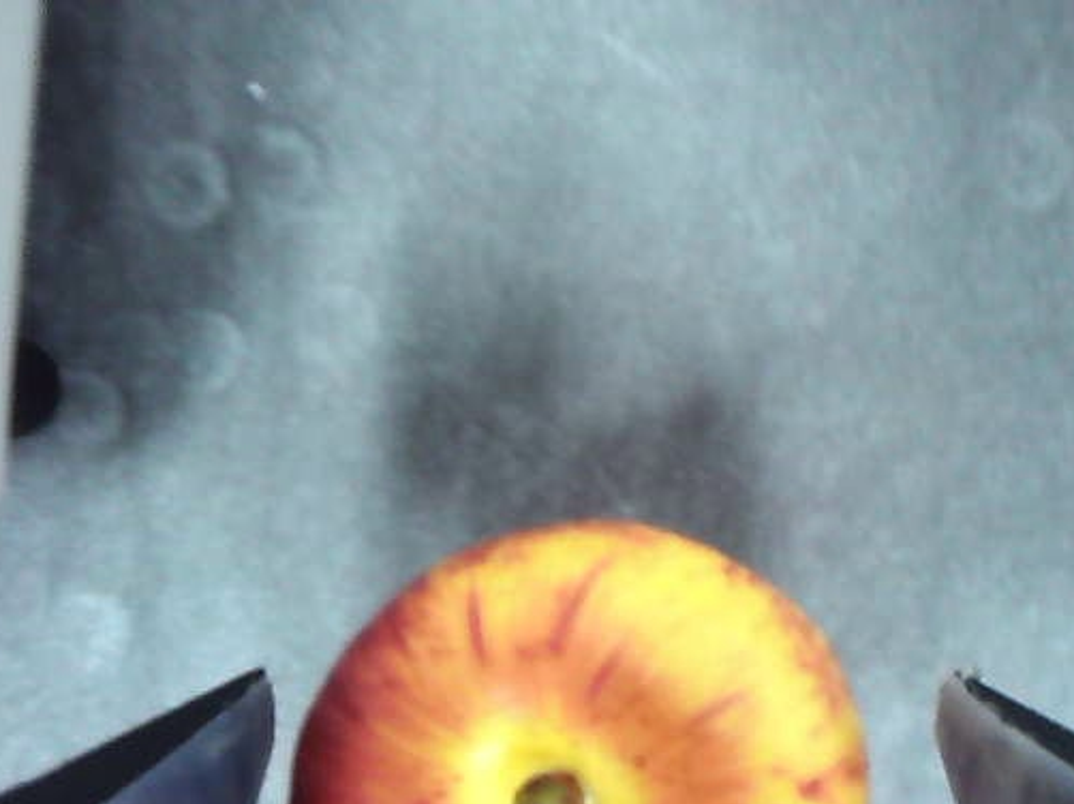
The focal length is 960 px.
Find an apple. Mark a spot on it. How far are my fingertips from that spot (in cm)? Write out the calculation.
Where the fingertips would meet: at (617, 696), depth ≈ 13.4 cm
Apple: at (585, 747), depth ≈ 10.9 cm
Ahead = object depth - fingertip depth = 10.9 - 13.4 = -2.5 cm
Right of the fingertips ≈ -0.4 cm
Down from the fingertips ≈ 0.1 cm
Total distance = √(ahead² + right² + down²) = √((-2.5)² + (-0.4)² + 0.1²) = 2.5 cm
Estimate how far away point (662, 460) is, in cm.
17.3
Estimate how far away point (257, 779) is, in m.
0.121
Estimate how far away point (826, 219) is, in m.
0.172
